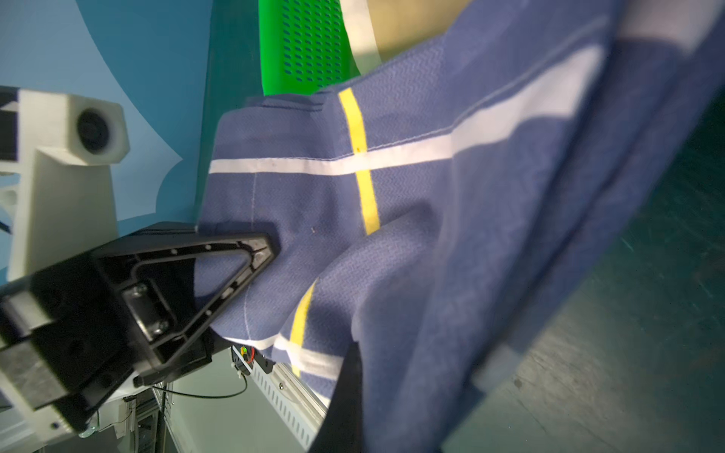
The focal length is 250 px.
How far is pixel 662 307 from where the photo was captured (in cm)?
16.0

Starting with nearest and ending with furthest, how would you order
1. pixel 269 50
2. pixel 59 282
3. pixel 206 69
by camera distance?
pixel 59 282, pixel 269 50, pixel 206 69

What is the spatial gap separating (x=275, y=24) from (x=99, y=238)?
8.69 inches

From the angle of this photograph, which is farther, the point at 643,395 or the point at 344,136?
the point at 643,395

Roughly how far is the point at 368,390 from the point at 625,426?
224mm

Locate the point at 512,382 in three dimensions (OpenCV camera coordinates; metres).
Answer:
(0.126, 0.127, 0.212)

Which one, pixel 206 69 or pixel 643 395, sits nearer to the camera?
pixel 643 395

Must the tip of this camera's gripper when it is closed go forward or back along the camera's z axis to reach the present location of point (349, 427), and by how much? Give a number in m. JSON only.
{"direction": "back", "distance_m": 0.037}

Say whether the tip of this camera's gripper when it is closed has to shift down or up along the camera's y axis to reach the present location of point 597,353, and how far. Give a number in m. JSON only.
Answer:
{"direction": "down", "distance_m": 0.038}

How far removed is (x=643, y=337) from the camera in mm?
166

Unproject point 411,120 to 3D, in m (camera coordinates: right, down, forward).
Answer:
(0.021, -0.039, 0.107)

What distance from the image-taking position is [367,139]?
0.125 metres

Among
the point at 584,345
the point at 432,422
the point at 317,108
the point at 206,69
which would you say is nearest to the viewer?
the point at 432,422

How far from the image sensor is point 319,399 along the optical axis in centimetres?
35.7

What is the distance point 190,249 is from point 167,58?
1.851ft

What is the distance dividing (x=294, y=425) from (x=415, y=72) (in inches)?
18.72

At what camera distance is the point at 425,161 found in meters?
0.104

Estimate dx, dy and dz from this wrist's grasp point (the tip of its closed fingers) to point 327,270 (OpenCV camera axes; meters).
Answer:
(-0.016, -0.028, 0.025)

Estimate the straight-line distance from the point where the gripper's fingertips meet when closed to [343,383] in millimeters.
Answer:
26

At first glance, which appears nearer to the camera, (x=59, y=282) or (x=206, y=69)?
(x=59, y=282)

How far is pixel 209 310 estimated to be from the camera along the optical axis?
0.130 m

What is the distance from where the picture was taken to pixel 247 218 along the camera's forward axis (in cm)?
14.0

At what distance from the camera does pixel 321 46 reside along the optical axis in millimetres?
270

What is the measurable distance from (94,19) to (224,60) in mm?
196

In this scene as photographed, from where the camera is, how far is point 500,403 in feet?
0.713

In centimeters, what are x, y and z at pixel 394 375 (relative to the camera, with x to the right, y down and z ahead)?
(1.0, 4.2, 7.3)

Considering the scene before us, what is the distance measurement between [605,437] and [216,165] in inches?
12.16
